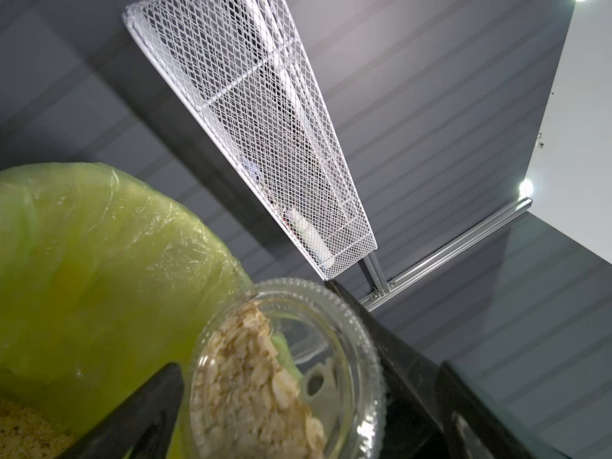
how far from the jar are the gripper tips right now About 15 millimeters.
